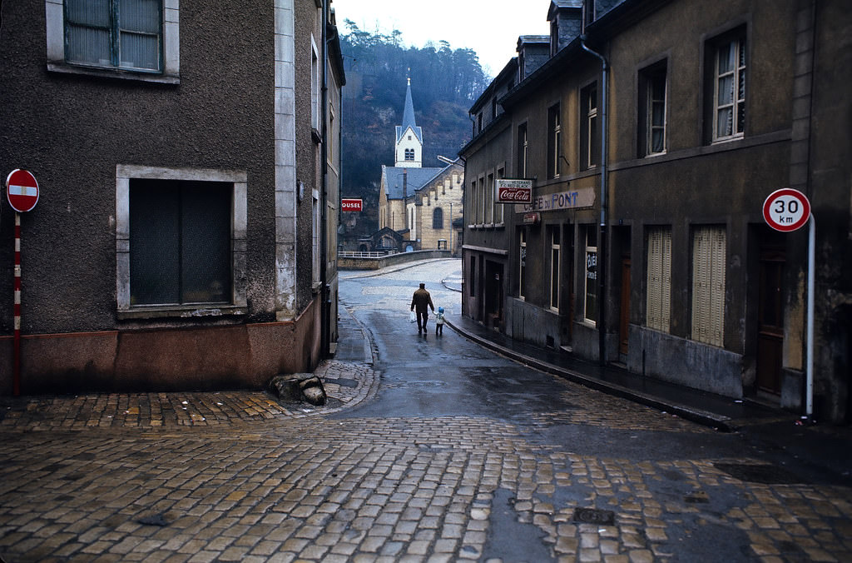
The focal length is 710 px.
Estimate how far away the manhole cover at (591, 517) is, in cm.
540.6
